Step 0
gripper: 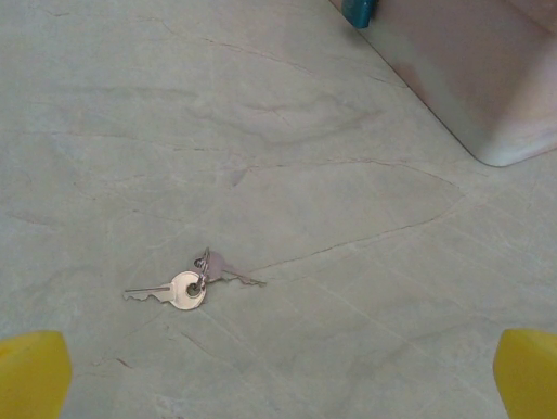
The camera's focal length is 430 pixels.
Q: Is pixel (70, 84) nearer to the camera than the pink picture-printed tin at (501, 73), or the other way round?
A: the pink picture-printed tin at (501, 73)
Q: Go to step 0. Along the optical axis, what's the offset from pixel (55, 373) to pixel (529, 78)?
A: 7.4 cm
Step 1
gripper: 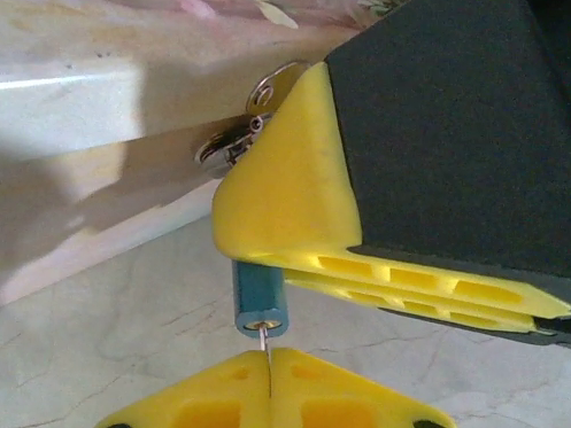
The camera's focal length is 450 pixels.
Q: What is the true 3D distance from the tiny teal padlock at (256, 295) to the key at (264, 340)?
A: 1.3 cm
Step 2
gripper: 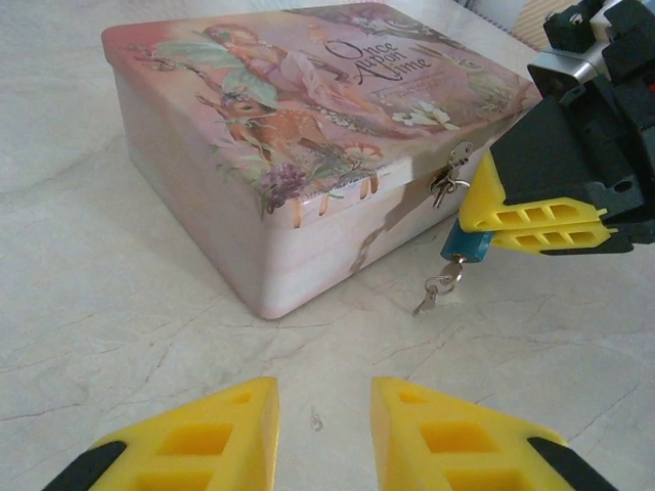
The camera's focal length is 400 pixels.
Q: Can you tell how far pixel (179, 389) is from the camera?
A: 18.7 cm
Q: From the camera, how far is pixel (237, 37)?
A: 24.9 cm
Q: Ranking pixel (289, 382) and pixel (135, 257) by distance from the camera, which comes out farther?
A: pixel (135, 257)
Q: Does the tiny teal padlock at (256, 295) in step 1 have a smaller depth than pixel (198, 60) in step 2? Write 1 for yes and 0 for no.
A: 1
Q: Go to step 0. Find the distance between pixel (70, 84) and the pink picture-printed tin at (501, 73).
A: 21.2 cm
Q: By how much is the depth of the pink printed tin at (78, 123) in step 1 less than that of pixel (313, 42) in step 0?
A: 19.1 cm
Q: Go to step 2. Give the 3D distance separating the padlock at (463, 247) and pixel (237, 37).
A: 18.6 cm
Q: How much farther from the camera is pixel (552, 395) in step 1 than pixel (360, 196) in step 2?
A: 3.7 cm
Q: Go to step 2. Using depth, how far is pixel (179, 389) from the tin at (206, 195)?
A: 9.3 cm
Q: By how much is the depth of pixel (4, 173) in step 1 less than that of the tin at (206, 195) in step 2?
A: 13.6 cm
